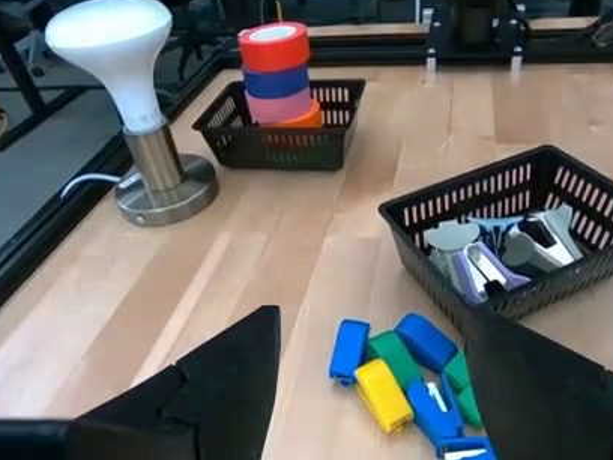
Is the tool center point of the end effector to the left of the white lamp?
No
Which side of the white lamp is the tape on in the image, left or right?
right
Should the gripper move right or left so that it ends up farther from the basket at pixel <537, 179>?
left
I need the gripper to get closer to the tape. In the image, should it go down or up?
up
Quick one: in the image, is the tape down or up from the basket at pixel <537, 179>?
up
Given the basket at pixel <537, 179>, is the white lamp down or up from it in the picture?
up
